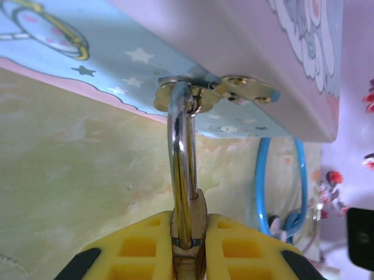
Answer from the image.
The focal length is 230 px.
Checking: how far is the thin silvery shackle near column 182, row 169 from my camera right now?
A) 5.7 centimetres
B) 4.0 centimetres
A

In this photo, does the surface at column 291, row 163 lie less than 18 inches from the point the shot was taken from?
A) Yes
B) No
A

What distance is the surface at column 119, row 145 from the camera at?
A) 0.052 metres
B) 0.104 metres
B

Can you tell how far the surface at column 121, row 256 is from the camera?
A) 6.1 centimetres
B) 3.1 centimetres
A

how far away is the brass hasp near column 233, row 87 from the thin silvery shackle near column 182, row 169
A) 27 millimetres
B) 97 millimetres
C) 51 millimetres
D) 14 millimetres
A

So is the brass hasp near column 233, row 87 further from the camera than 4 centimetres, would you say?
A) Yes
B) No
A

